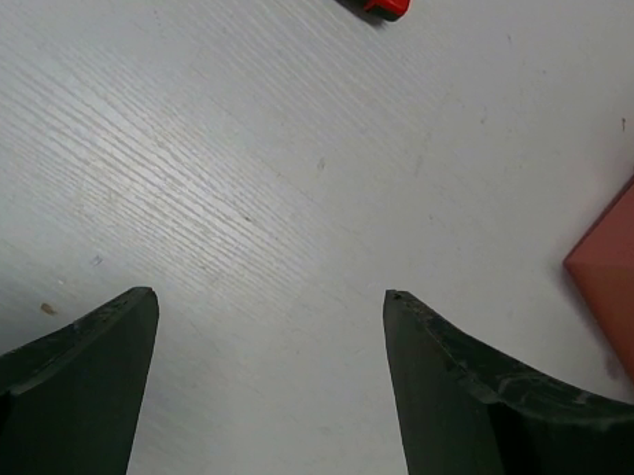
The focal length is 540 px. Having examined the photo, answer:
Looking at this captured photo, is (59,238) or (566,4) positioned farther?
(566,4)

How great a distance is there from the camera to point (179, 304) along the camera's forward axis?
0.26 meters

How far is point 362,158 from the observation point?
0.995 feet

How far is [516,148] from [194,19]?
0.722 feet

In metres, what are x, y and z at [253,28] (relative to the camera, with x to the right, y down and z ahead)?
(-0.032, -0.106, 0.271)

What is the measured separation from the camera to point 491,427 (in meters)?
0.07

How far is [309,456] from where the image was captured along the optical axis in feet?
0.95

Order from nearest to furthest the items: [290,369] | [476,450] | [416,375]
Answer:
1. [476,450]
2. [416,375]
3. [290,369]

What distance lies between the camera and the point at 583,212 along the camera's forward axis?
39.1 cm

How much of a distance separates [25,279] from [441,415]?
196mm

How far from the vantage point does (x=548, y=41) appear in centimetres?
37.2

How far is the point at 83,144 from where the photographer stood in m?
0.23

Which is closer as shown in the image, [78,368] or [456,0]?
[78,368]

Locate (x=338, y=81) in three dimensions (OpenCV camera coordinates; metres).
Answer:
(0.011, -0.085, 0.295)

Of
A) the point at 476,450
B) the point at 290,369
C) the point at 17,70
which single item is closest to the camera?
the point at 476,450

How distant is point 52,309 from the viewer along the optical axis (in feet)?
0.75

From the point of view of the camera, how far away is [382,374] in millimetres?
311

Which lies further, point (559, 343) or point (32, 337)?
point (559, 343)

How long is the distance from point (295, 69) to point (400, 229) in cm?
10.8

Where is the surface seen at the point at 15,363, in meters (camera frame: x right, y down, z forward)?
(-0.052, 0.022, 0.089)

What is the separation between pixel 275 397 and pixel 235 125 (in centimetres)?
14.1

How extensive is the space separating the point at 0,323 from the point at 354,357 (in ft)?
0.58

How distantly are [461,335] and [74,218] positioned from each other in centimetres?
18.6
